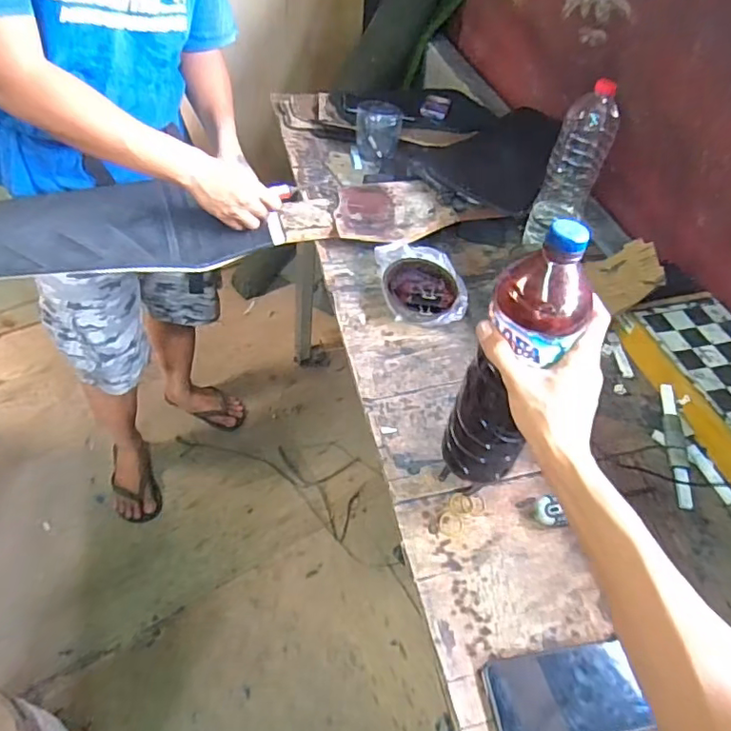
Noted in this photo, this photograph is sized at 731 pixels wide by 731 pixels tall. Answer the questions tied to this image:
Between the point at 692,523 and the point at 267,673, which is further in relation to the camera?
the point at 267,673

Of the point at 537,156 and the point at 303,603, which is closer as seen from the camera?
the point at 537,156

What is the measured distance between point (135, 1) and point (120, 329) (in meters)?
0.601

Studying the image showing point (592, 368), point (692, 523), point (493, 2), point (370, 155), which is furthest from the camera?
point (493, 2)

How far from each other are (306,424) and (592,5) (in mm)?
1213

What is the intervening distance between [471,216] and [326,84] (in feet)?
3.143

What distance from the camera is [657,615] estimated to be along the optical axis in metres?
0.358

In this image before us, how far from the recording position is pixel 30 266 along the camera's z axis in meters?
0.812

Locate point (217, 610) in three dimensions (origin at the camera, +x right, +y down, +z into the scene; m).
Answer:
(-0.340, 0.563, 1.348)

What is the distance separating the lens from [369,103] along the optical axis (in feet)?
3.579

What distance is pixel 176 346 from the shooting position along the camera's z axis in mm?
1488

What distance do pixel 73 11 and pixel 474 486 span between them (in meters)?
0.860

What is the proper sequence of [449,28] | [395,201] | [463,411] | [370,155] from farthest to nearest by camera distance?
[449,28], [370,155], [395,201], [463,411]

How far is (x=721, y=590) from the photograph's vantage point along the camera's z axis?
623 millimetres

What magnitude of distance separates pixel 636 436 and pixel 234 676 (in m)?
1.003

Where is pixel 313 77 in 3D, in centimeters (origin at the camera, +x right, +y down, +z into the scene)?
(-15.6, -87.5, 163.9)

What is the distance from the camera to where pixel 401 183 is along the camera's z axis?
3.356ft

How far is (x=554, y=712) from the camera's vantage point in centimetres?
55.2

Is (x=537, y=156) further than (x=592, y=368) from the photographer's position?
Yes

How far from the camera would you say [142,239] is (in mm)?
876

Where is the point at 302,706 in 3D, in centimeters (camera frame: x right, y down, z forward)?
(-13.0, 71.0, 122.7)

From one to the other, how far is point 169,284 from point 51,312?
245 mm

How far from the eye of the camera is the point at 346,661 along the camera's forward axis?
50.36 inches
